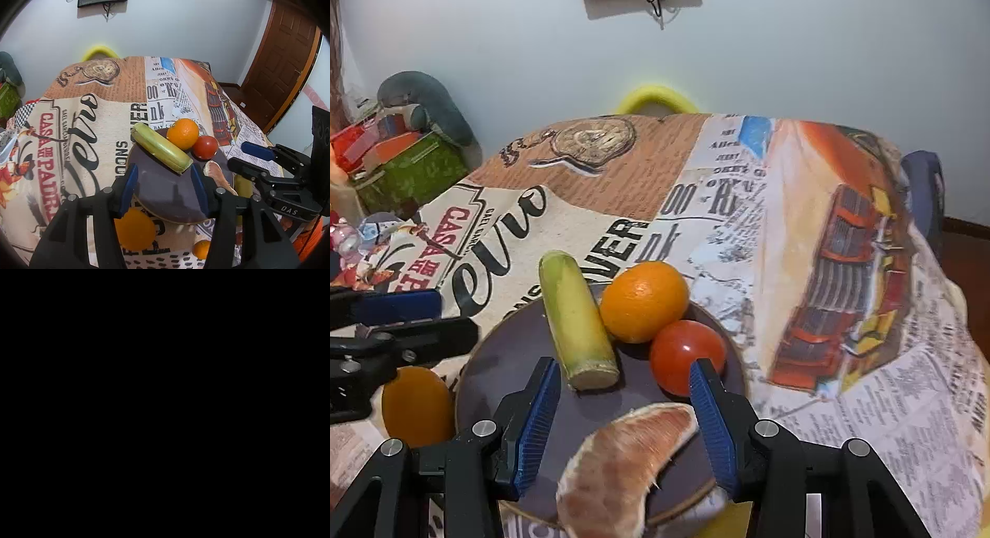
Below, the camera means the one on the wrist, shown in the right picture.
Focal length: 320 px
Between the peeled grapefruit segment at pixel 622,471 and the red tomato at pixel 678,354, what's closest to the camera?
That's the peeled grapefruit segment.
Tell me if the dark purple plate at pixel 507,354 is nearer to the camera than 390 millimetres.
Yes.
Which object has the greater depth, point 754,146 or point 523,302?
I'd go with point 754,146.
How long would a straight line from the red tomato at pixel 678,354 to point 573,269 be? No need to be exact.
About 109 millimetres.
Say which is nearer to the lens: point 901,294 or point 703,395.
I'd say point 703,395.
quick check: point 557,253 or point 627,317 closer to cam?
Point 627,317, by the look of it.
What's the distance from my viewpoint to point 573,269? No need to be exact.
Roughly 240 millimetres from the viewpoint.
